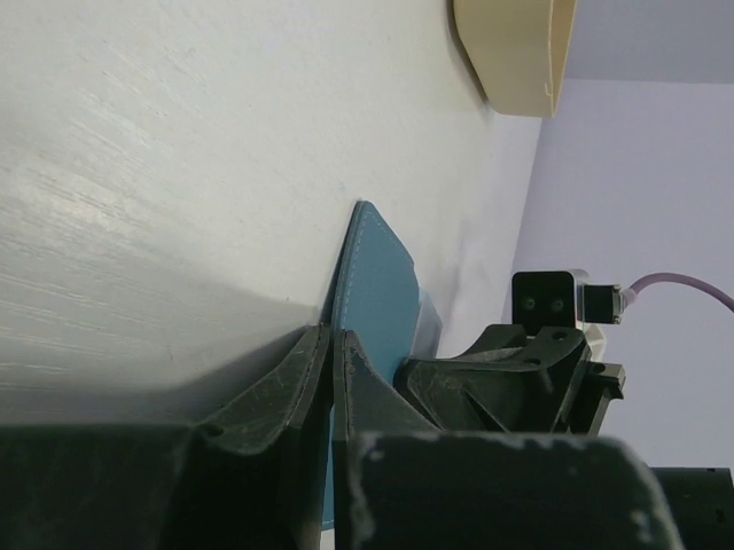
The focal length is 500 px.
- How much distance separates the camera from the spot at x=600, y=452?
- 3.4 cm
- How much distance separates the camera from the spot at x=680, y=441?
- 67.9 cm
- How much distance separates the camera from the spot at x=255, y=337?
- 12.2 cm
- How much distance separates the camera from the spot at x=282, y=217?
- 12.4 cm
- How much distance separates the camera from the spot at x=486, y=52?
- 24.1 cm
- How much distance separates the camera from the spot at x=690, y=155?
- 75.4 cm
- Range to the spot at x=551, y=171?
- 81.6 cm
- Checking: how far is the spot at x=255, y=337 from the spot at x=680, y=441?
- 74.9 cm
